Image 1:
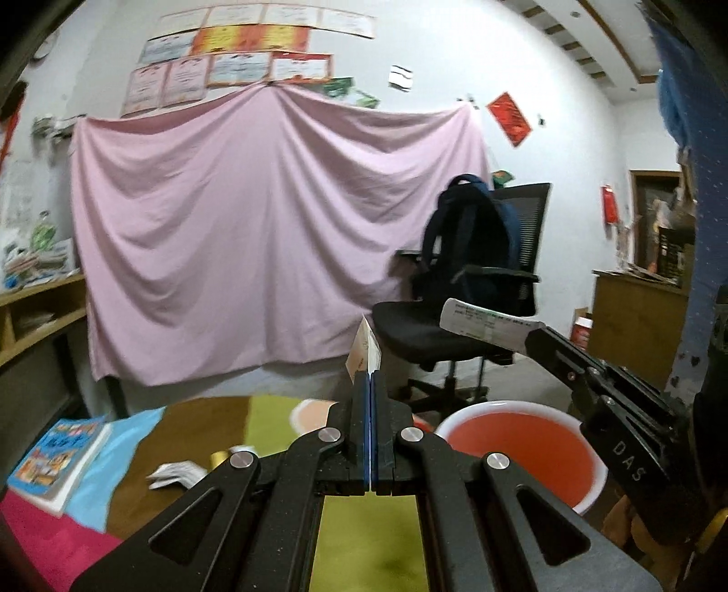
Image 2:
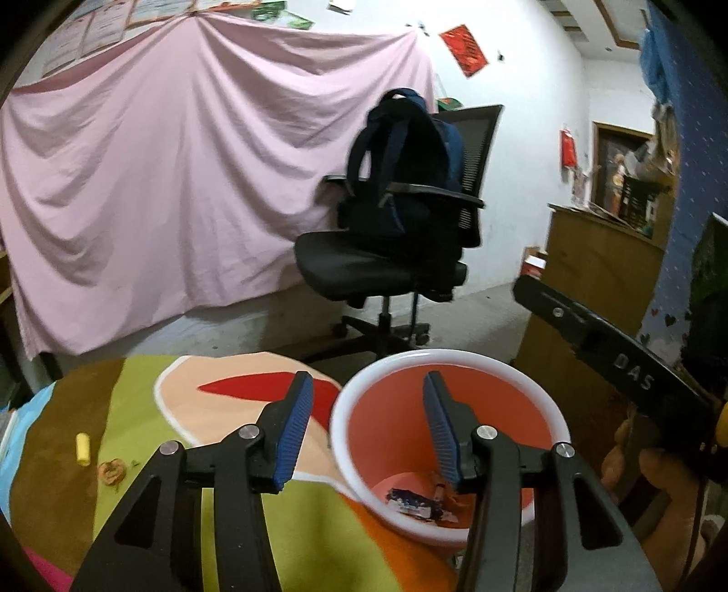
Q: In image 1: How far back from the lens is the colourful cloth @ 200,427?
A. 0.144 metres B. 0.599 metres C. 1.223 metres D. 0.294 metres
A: D.
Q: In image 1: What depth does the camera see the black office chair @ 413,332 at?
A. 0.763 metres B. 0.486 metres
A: A.
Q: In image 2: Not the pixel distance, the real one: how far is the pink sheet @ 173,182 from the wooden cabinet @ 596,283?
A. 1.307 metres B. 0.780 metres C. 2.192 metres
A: A.
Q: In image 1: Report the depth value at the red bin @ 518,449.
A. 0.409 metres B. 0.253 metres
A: A.
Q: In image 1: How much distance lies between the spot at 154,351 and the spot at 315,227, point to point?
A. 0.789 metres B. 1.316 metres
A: A.
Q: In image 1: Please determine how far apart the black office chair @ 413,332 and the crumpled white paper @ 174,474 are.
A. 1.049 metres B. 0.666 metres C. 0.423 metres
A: B.
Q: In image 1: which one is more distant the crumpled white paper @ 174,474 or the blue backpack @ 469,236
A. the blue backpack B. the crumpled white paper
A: A.
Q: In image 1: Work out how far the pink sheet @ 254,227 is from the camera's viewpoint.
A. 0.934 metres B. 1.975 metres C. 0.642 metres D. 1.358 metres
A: A.
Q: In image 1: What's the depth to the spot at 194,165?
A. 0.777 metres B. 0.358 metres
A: A.
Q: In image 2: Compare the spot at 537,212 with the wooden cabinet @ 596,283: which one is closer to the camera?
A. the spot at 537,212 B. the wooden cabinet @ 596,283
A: B.
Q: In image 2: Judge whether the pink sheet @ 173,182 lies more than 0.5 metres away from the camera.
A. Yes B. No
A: A.
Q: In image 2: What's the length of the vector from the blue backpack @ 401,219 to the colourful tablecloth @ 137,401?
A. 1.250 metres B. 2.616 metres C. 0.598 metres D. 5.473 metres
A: C.
